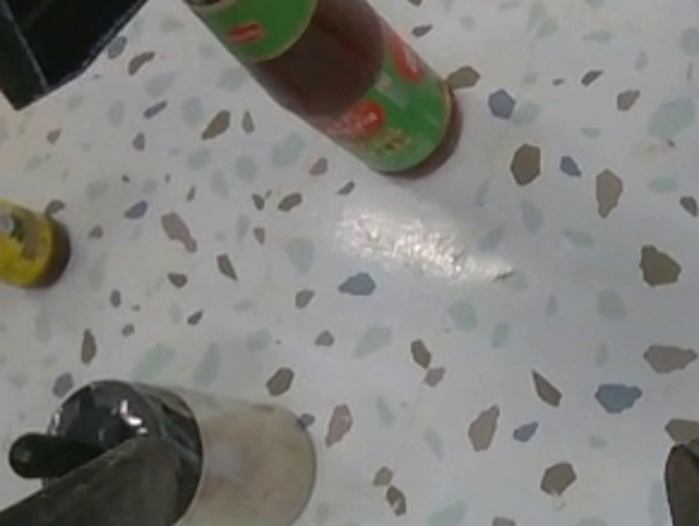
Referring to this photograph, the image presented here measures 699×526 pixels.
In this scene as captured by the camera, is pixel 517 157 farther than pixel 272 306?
No

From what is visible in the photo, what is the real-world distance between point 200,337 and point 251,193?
79 mm

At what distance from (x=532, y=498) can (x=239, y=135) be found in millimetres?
246

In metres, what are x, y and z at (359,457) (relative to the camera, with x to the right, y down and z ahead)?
(0.005, 0.090, 0.433)

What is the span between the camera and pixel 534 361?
403 mm

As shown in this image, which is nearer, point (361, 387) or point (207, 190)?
point (361, 387)

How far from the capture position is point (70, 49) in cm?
25.4

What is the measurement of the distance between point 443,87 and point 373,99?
0.057 metres

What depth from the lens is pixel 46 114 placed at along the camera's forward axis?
585 mm

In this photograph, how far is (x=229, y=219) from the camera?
0.500 meters

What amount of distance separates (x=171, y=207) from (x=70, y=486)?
16.20 inches

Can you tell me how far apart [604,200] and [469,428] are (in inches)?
4.54

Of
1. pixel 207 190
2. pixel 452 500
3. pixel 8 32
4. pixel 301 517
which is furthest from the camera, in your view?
pixel 207 190

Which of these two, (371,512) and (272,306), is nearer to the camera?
(371,512)

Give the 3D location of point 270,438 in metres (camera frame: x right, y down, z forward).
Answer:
(-0.035, 0.078, 0.420)

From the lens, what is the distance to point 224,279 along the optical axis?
1.618 ft

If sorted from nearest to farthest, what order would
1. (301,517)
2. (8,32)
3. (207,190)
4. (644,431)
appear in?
(8,32) < (644,431) < (301,517) < (207,190)

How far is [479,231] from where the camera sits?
0.431 m

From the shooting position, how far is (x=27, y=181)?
58.0 centimetres

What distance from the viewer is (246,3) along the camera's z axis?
12.73 inches

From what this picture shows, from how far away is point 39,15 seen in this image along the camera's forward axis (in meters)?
0.243

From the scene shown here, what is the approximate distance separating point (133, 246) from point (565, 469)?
0.883 ft

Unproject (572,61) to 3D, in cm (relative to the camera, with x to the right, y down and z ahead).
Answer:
(10.1, -9.1, 42.8)
